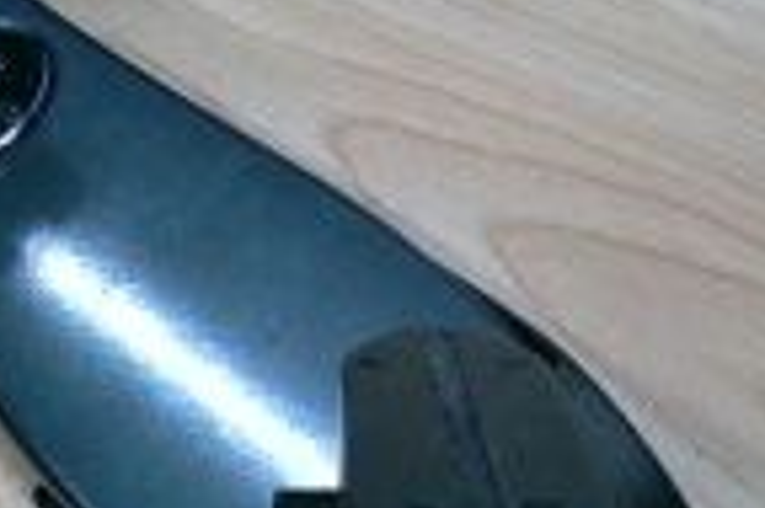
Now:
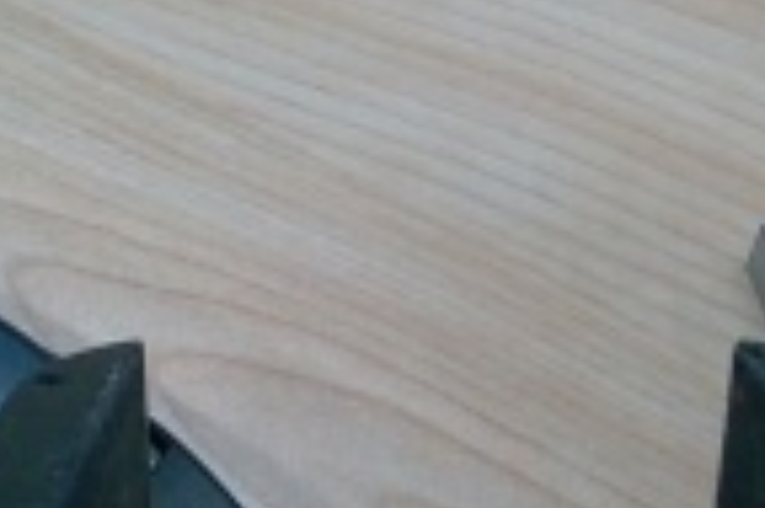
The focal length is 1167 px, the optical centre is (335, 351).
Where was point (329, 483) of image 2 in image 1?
[705, 376]
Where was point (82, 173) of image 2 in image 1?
[405, 28]
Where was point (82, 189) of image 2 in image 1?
[406, 45]
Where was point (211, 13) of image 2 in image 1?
out of view
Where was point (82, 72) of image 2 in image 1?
out of view
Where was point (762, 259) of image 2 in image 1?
out of view
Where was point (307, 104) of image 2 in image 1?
out of view
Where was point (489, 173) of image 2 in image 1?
out of view
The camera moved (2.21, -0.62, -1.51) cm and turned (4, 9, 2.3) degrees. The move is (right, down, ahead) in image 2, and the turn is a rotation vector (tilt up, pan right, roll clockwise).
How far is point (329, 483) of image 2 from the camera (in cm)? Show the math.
Match in image 1: (705, 376)
Lens distortion: small
With the camera's turn undone = (705, 376) rotated by (-4, -9, -2.3) degrees = (514, 445)
Disparity in x = 514 − 329 = 185 px
Pixels from centre = 514 − 335 = 179 px
Depth = (focal length × move right − pixels from centre × move ahead) / disparity = (1167 × 2.21 − 179 × (-1.51)) / 185 = (2579.07 − (-270.29)) / 185 = 2849.36 / 185 = 15.4 cm
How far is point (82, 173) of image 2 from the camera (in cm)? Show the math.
Match in image 1: (405, 28)
Lens distortion: small
With the camera's turn undone = (405, 28) rotated by (-4, -9, -2.3) degrees = (210, 114)
Disparity in x = 210 − 82 = 128 px
Pixels from centre = 210 − 335 = -125 px
Depth = (focal length × move right − pixels from centre × move ahead) / disparity = (1167 × 2.21 − (-125) × (-1.51)) / 128 = (2579.07 − 188.75) / 128 = 2390.32 / 128 = 18.7 cm
